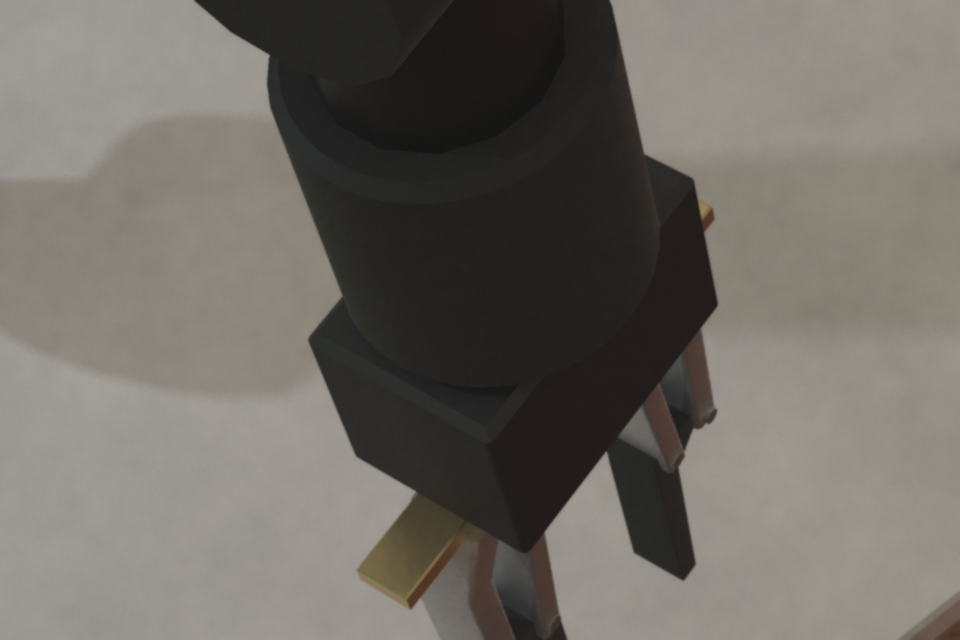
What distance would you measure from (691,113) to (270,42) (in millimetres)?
570

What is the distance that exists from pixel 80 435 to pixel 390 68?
548mm

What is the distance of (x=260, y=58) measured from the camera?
44.26 inches

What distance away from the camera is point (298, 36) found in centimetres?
54.1

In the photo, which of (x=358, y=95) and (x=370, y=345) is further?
(x=370, y=345)

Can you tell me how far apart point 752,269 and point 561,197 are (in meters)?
0.492

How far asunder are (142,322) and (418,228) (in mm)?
498

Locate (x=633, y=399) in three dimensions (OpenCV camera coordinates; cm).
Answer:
(3.5, 1.8, 68.8)

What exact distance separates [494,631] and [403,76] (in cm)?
19.8

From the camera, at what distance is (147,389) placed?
1.063 metres

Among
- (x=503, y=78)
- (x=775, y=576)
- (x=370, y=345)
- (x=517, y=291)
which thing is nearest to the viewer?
(x=503, y=78)

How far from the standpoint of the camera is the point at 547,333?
2.050 feet

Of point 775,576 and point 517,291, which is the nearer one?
point 517,291

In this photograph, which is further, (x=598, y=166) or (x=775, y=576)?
(x=775, y=576)

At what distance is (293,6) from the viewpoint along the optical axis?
53.2 centimetres

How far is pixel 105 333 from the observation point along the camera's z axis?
1.074 m

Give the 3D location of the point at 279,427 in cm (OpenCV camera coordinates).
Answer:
(-6.9, 3.7, 105.5)

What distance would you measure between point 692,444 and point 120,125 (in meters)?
0.243

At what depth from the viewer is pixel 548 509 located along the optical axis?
0.677 meters

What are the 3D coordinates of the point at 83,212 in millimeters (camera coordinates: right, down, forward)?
(-143, -39, 1096)

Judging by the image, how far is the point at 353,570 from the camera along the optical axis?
1030 millimetres

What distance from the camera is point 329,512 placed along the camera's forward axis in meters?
1.040

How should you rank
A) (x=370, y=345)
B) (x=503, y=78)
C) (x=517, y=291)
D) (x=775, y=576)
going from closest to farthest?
(x=503, y=78), (x=517, y=291), (x=370, y=345), (x=775, y=576)
